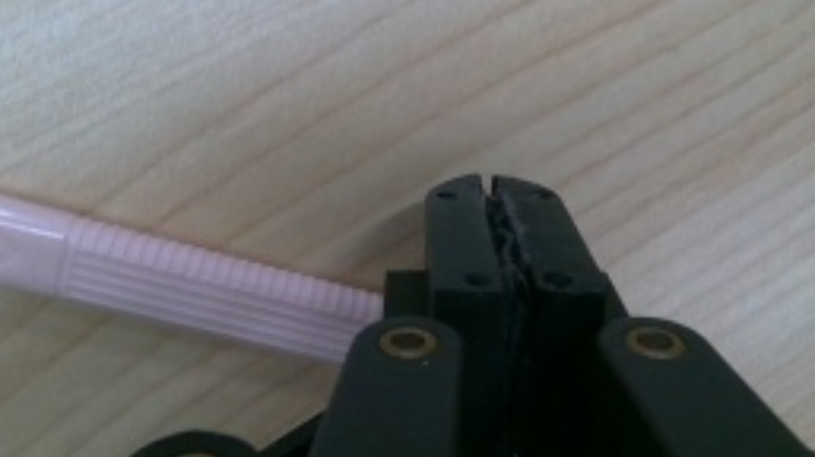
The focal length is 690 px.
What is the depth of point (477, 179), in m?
0.113
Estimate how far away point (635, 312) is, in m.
0.120
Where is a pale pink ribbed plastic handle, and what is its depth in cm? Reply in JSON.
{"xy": [109, 264], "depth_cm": 10.1}
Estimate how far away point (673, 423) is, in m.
0.062
